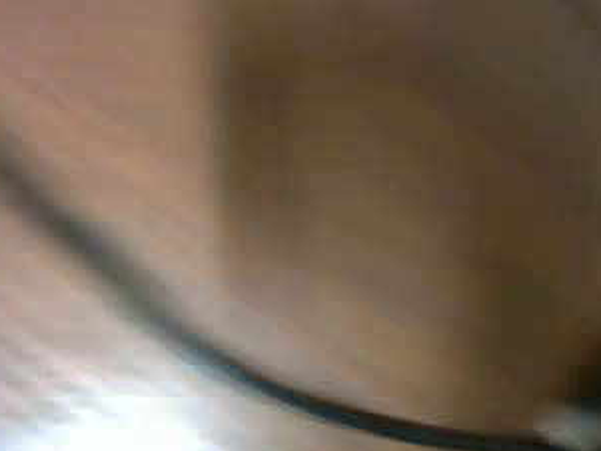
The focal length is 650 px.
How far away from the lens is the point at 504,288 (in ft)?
0.65

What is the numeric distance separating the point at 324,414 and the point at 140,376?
0.178ft

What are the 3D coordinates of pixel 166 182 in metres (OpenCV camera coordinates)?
(-0.036, -0.012, 0.194)

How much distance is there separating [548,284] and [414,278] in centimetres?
4.5

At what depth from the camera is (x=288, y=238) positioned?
196 millimetres

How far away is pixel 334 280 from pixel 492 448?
0.08m

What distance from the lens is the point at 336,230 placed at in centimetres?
19.6

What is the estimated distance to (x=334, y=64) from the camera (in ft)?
0.64

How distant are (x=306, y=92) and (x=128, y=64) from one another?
0.05m

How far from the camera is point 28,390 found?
0.638 feet

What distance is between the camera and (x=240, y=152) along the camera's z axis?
0.639 feet

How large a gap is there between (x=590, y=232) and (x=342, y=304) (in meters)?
0.08

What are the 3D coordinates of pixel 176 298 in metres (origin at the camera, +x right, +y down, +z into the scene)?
(-0.034, 0.021, 0.195)

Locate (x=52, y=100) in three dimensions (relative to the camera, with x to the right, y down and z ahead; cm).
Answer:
(-6.5, -3.3, 19.3)

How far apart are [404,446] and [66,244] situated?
11.5 cm

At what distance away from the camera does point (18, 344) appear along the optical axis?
194 mm

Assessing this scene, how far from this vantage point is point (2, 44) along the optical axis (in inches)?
7.56

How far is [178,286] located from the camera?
19.5 cm
